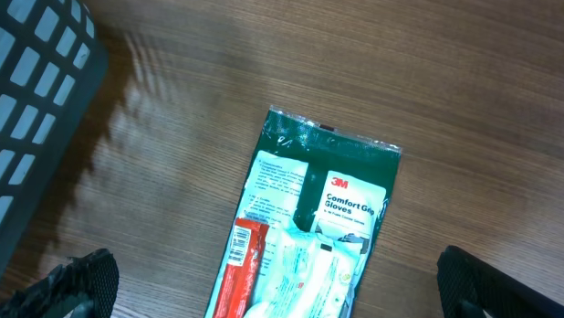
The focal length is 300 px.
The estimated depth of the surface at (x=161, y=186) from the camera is 0.294 metres.
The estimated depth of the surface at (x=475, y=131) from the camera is 0.312 metres.
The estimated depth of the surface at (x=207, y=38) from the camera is 0.325 metres.
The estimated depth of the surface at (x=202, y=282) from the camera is 0.278 metres.
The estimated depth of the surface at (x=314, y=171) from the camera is 0.296 metres.
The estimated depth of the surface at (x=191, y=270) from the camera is 0.280 metres.
